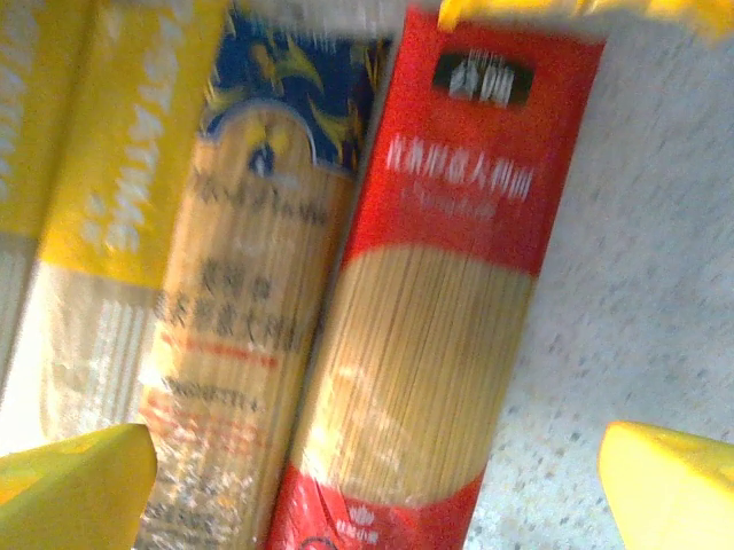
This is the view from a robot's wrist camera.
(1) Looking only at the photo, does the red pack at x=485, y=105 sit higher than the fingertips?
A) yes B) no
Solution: A) yes
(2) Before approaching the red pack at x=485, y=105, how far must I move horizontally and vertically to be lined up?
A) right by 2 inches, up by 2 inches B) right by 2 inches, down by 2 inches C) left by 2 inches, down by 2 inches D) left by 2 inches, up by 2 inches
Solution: A) right by 2 inches, up by 2 inches
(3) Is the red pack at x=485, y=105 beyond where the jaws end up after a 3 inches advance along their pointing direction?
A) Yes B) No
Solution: A) Yes
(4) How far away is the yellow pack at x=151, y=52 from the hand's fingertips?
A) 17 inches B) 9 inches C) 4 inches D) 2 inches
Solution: B) 9 inches
